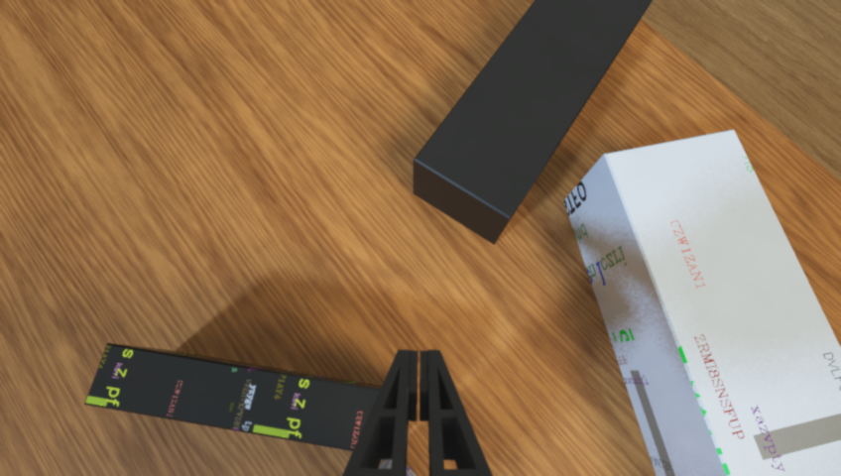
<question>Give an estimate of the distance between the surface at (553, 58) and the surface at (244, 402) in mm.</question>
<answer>214 millimeters</answer>
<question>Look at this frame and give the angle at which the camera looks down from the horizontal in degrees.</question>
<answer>72°</answer>
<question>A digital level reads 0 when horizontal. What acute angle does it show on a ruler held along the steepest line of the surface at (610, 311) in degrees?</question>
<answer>90°</answer>
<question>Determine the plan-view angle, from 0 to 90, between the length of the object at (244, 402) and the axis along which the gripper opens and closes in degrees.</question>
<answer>9°</answer>
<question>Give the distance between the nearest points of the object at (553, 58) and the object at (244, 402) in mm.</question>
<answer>88 millimeters</answer>
